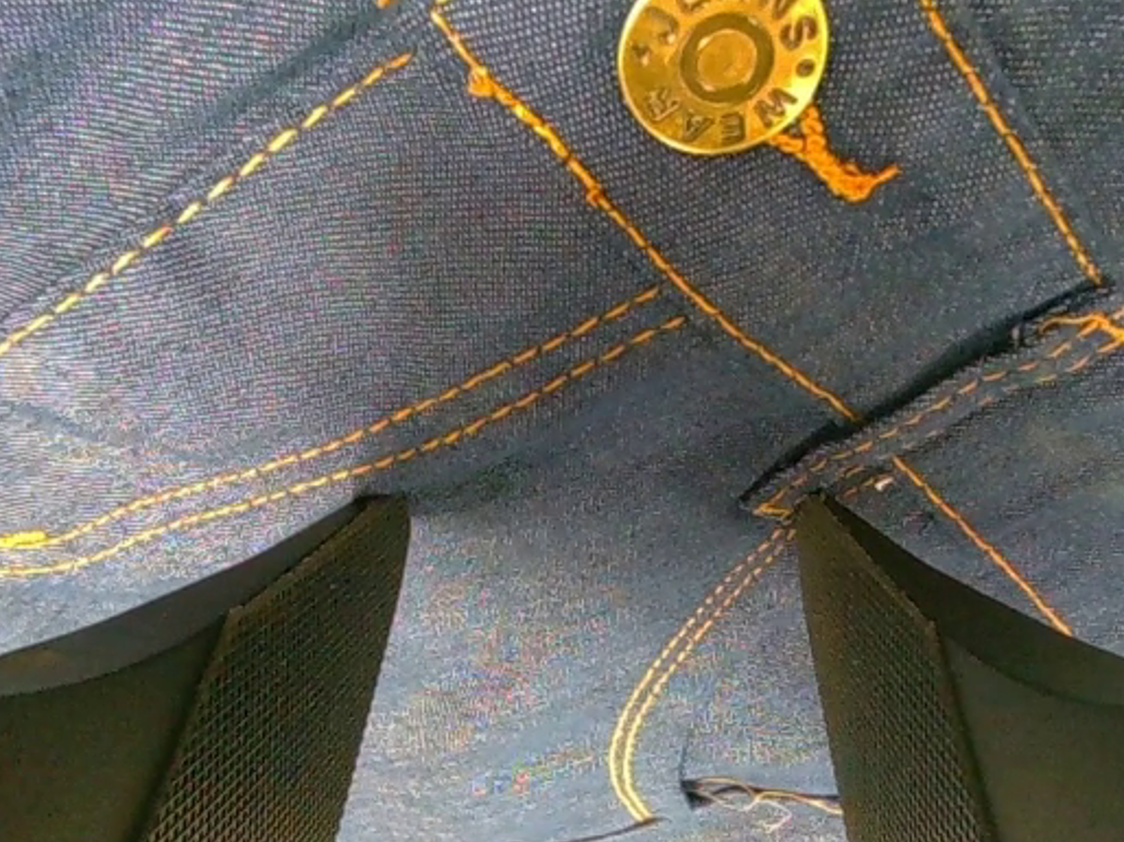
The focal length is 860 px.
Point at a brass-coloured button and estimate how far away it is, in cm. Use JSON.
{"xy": [722, 51], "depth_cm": 9.4}
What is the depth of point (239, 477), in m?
0.145
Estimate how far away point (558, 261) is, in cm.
11.4
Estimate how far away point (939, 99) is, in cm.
9.7
